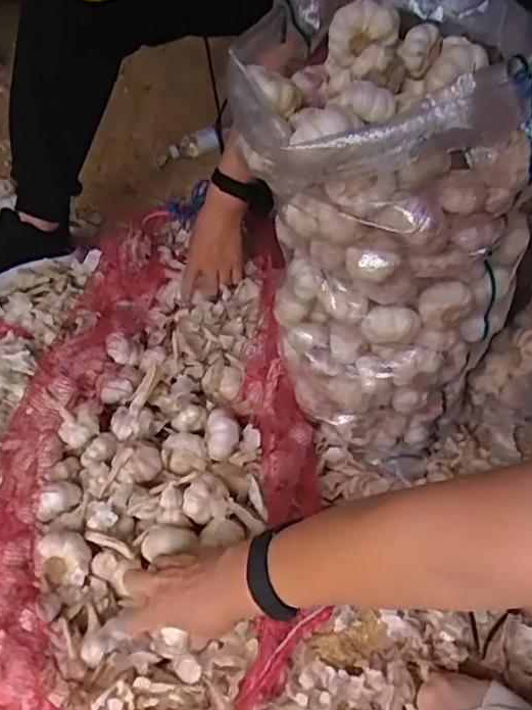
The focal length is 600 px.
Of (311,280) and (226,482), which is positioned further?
(226,482)

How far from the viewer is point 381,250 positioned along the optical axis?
0.573 metres

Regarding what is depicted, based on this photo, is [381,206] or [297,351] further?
[297,351]

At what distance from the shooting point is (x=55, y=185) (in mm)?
1017

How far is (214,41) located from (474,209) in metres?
0.651

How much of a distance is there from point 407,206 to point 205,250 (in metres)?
0.452

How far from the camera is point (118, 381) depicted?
31.60 inches

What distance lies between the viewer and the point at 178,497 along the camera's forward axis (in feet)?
2.274

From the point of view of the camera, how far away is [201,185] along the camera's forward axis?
1.047m

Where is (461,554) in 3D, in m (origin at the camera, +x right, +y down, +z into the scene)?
(0.111, 0.113, 0.337)

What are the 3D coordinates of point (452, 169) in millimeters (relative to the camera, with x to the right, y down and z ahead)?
(166, -166, 523)

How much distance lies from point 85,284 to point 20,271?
5.06 inches

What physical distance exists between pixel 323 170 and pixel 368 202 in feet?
0.180

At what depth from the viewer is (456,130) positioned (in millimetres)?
479

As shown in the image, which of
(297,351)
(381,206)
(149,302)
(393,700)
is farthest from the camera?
(149,302)

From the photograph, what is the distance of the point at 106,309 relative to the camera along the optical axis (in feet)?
3.034

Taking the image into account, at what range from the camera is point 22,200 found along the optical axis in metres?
1.021

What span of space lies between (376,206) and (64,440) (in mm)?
484

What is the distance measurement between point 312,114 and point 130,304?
0.484 metres

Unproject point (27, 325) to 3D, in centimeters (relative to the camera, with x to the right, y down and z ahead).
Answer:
(-39.0, -4.9, 98.5)

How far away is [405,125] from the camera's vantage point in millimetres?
476

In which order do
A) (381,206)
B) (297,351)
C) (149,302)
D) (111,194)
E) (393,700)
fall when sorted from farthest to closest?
(111,194)
(149,302)
(297,351)
(393,700)
(381,206)

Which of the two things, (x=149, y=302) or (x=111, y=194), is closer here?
(x=149, y=302)
